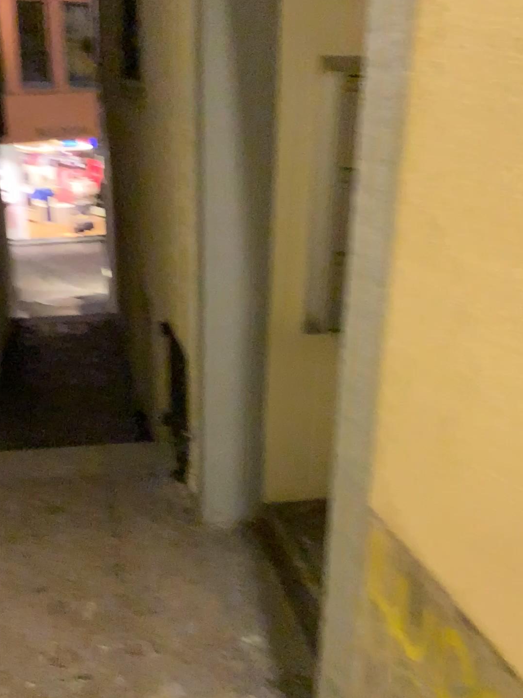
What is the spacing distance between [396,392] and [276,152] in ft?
5.89

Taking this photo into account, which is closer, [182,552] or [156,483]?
[182,552]

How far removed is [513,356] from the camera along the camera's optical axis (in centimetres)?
94

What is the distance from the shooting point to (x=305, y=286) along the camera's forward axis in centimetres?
301

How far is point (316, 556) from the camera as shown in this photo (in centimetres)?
293

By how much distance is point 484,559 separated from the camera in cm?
102

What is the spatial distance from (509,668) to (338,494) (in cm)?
63

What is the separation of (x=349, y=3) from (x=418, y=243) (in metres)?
1.85

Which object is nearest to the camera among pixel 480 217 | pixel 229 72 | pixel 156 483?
pixel 480 217

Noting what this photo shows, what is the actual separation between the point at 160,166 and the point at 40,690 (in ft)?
6.89

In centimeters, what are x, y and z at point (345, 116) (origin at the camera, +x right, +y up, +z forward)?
(29, 80, 273)

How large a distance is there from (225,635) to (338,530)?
1.27 meters

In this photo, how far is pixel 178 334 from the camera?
3385 millimetres

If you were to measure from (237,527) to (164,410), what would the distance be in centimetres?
103

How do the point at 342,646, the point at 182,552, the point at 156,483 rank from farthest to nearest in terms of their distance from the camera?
the point at 156,483 > the point at 182,552 > the point at 342,646

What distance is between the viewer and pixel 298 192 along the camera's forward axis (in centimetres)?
291

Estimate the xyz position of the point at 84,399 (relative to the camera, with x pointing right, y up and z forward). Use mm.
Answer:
(-1041, -297, 4506)

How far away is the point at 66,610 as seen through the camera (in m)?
2.77

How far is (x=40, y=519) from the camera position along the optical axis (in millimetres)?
3338

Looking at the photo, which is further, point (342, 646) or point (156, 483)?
point (156, 483)

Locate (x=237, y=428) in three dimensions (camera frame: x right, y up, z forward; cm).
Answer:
(-10, -34, 325)

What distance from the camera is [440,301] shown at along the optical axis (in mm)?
1125
